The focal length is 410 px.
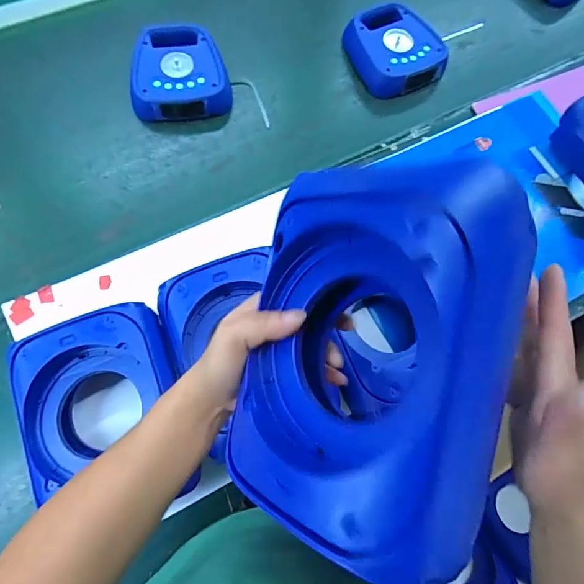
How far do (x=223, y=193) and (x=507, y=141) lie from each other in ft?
1.58

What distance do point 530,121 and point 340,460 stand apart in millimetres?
700

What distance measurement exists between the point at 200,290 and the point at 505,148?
0.56m

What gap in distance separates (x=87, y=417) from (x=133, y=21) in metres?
0.70

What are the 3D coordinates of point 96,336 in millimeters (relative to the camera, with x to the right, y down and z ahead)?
(-218, 50, 460)

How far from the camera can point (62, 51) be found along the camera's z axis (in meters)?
0.72

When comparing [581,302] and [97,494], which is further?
[581,302]

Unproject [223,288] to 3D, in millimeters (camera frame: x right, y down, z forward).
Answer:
(-81, -4, 487)

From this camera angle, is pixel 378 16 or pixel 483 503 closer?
pixel 483 503

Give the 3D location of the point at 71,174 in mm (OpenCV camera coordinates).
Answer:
(-337, -180, 627)

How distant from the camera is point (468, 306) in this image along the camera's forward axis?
0.21 m

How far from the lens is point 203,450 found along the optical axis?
12.74 inches

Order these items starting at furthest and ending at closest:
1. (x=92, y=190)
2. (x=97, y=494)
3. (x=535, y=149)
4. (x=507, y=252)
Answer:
(x=535, y=149)
(x=92, y=190)
(x=97, y=494)
(x=507, y=252)

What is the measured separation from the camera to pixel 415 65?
69.5cm

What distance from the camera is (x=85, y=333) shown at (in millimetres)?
458

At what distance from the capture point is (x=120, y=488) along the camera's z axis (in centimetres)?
28.5

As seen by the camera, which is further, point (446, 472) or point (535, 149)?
point (535, 149)

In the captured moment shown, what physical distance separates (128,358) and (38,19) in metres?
0.63

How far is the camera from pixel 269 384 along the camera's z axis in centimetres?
30.2

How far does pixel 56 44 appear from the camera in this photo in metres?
0.72

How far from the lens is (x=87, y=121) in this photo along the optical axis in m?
0.67

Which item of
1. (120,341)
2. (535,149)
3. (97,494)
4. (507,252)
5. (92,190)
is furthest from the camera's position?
(535,149)

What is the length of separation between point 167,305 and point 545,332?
38.4 centimetres
